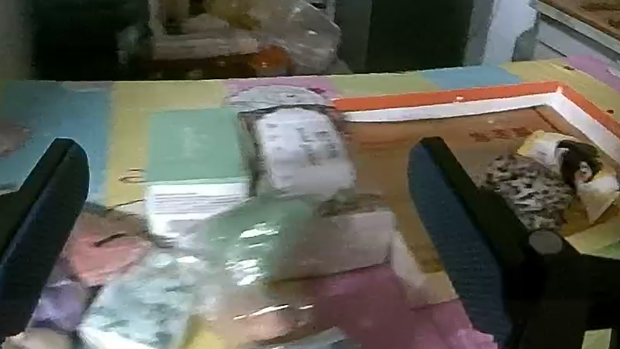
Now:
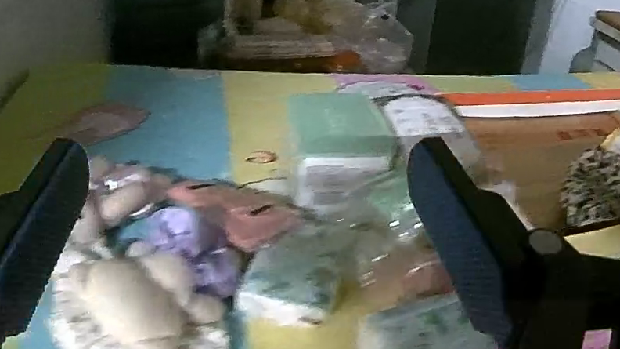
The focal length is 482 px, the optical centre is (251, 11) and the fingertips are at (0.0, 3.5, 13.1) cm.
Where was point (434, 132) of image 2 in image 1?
[306, 151]
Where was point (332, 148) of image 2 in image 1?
[184, 173]
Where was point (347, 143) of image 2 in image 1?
[202, 166]
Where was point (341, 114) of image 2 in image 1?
[203, 133]
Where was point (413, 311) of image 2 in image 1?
out of view
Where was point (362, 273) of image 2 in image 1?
[208, 311]
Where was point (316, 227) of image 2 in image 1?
[169, 258]
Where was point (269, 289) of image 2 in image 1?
[110, 326]
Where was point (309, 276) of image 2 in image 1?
[151, 313]
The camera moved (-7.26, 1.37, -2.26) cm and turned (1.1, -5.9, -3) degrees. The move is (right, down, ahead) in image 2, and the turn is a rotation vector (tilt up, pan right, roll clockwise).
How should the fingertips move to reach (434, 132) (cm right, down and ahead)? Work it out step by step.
In image 1: (306, 151)
Lens distortion: too large to triangulate
Depth ≈ 33.8 cm
Right of the camera ≈ 13.9 cm
Down from the camera ≈ 9.2 cm
From the fingertips = (right, down, depth) − fingertips = (13.9, 9.2, 33.8) − (0.0, 3.5, 13.1) = (13.9, 5.7, 20.7) cm
Is that point where the fingertips would close? no
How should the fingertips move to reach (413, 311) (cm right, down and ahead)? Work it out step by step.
In image 1: out of view, so can't triangulate
Depth ≈ 18.7 cm
Right of the camera ≈ 7.7 cm
Down from the camera ≈ 14.3 cm
From the fingertips = (right, down, depth) − fingertips = (7.7, 14.3, 18.7) − (0.0, 3.5, 13.1) = (7.7, 10.8, 5.6) cm
Is that point where the fingertips would close? no
